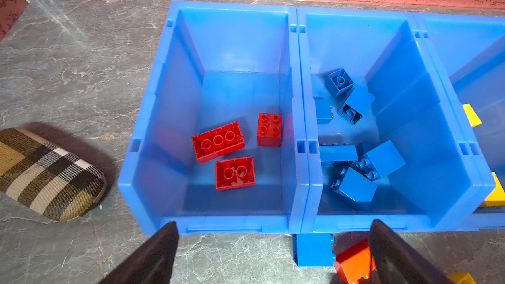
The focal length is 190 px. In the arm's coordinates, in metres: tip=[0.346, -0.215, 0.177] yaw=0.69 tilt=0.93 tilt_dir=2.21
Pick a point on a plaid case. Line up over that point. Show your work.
Plaid case: at (48, 179)
Going straight down, the gripper lands at: (265, 226)
Gap right in the picture: about -0.244 m
Gap up in the picture: about 0.045 m
Picture right, in the arm's axes = (cos(yaw), sin(yaw)) = (cos(0.69), sin(0.69)) = (0.771, 0.637)
Picture up, in the arm's axes = (-sin(yaw), cos(yaw)) = (-0.637, 0.771)
Move = gap right * picture right + gap up * picture up = -0.244 * (0.771, 0.637) + 0.045 * (-0.637, 0.771) = (-0.217, -0.121) m
New position = tip + move = (0.346, -0.215) + (-0.217, -0.121) = (0.129, -0.336) m
Length of the move = sqrt((-0.217)^2 + (-0.121)^2) = 0.248 m
Lined up before moving (within 0.02 m)? 0.248 >= 0.02, so no
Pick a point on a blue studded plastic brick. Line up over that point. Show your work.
Blue studded plastic brick: at (339, 83)
Going straight down, the gripper lands at: (265, 226)
Gap right in the picture: about 0.115 m
Gap up in the picture: about 0.188 m
Picture right, in the arm's axes = (cos(yaw), sin(yaw)) = (cos(0.69), sin(0.69)) = (0.771, 0.637)
Picture up, in the arm's axes = (-sin(yaw), cos(yaw)) = (-0.637, 0.771)
Move = gap right * picture right + gap up * picture up = 0.115 * (0.771, 0.637) + 0.188 * (-0.637, 0.771) = (-0.031, 0.218) m
New position = tip + move = (0.346, -0.215) + (-0.031, 0.218) = (0.315, 0.003) m
Length of the move = sqrt((-0.031)^2 + 0.218^2) = 0.220 m
Lined up before moving (within 0.02 m)? 0.220 >= 0.02, so no
